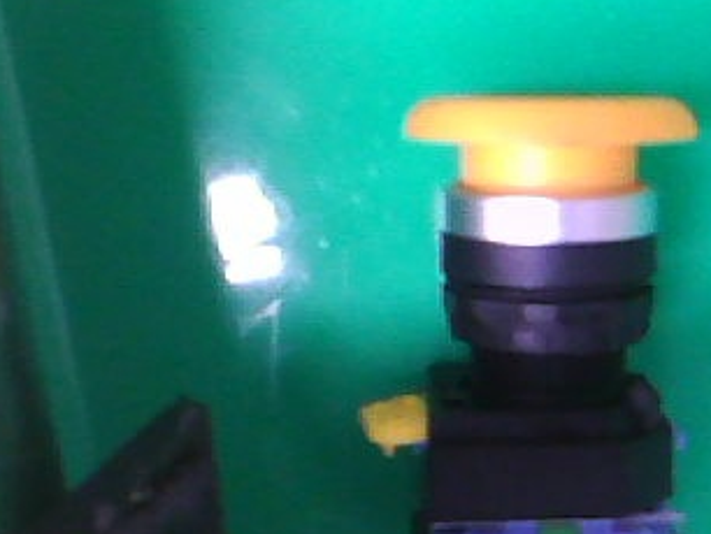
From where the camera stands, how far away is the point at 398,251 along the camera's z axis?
0.168 m

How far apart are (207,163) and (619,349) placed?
0.210 ft

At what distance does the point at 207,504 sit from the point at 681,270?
3.44 inches

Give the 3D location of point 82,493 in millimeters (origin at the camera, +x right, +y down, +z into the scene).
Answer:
(-22, 18, 99)

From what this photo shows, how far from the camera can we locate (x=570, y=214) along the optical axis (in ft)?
0.459

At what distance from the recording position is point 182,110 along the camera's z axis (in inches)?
6.56

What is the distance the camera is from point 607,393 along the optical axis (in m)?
0.147

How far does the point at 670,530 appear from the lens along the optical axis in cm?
14.9

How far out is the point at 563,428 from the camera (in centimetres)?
14.6

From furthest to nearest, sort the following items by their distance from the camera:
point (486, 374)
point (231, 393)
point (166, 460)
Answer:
point (231, 393), point (486, 374), point (166, 460)

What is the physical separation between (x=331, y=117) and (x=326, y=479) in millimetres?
52

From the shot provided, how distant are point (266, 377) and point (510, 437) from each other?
1.59 inches

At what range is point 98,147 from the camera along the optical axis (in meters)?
0.167

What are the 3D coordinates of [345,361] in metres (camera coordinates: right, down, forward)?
(-0.001, 0.014, 0.169)

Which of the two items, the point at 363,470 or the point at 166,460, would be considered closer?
the point at 166,460

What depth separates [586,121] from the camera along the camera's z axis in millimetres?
139

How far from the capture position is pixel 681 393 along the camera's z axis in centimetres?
16.9

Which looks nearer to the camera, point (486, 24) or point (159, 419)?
point (159, 419)

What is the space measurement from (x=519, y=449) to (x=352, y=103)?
0.056 meters

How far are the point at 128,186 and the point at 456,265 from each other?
50 mm

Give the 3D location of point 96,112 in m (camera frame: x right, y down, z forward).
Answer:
(-0.036, -0.022, 0.167)

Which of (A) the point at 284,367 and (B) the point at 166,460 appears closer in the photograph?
(B) the point at 166,460

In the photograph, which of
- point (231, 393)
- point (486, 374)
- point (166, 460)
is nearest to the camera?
point (166, 460)
